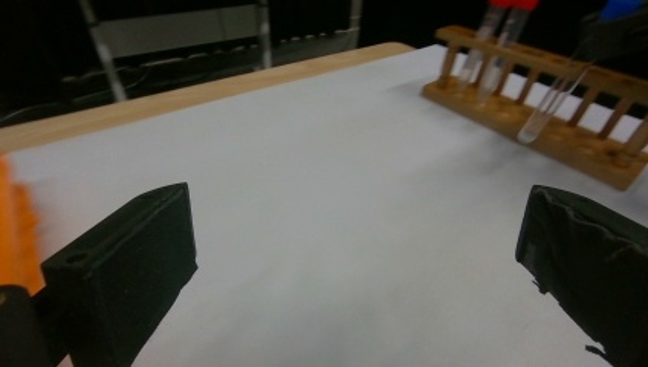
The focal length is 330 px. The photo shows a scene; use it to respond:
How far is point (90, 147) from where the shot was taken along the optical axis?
321 mm

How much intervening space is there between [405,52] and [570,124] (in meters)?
0.288

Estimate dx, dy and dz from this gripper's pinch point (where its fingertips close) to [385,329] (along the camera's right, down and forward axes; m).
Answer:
(0.027, 0.079, 0.085)

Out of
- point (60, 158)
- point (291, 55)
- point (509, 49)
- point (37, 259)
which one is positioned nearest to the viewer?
point (37, 259)

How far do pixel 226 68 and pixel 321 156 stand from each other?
6.242 ft

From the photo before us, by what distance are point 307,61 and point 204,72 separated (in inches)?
62.75

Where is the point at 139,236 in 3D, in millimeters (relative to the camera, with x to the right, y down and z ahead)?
(-37, 10, 66)

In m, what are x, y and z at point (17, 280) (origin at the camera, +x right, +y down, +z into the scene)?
(-0.152, 0.048, 0.163)

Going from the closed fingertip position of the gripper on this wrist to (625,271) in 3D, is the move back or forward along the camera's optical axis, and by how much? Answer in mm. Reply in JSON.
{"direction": "back", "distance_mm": 54}

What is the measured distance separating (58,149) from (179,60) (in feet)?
6.411

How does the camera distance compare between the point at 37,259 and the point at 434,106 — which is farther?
the point at 434,106

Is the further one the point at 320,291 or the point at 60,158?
the point at 60,158

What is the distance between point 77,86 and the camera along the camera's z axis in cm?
172.6

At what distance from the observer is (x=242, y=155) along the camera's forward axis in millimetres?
324

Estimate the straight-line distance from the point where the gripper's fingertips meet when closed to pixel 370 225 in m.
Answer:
0.152

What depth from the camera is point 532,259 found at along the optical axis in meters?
0.080

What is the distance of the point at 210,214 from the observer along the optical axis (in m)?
0.261

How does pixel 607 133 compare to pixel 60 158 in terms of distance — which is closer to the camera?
pixel 60 158

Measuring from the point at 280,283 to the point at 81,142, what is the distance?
0.854 feet

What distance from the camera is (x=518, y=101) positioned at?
0.400 m

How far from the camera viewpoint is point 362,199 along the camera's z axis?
28.4 cm

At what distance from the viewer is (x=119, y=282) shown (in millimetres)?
60

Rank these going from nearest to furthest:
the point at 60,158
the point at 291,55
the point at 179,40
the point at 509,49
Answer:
the point at 60,158, the point at 509,49, the point at 179,40, the point at 291,55

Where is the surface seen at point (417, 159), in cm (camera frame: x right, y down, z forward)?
(9.4, -2.5, 33.2)

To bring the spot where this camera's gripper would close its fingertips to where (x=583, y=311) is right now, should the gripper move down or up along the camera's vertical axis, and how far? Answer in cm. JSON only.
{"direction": "down", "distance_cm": 1.9}

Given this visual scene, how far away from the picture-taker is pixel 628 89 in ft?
0.922

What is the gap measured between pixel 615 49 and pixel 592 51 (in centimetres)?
1.2
